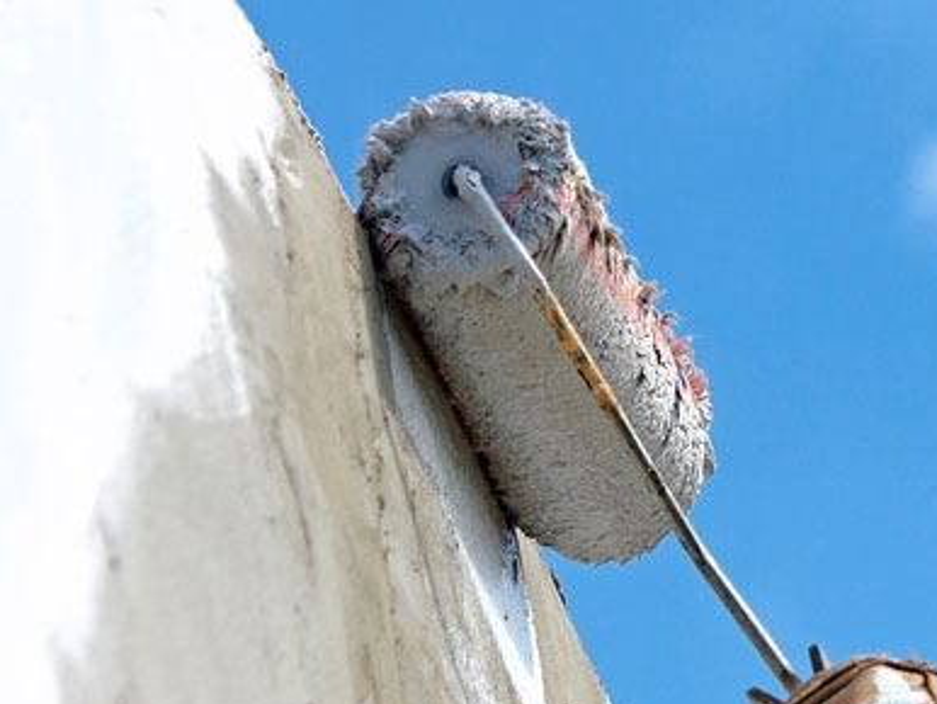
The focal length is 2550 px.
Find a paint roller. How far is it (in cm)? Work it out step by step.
Position in the image: (544, 331)
Edge pixels: (413, 103), (787, 685)
Size in the image = √((787 − 413)² + (685 − 103)²) = 692 px
Real size ≈ 18.0 cm
Depth = focal length × real size / size in the image = 2550 × 18.0 / 692 = 66.3 cm
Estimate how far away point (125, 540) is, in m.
0.454
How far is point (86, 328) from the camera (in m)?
0.467
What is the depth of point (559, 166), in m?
0.653
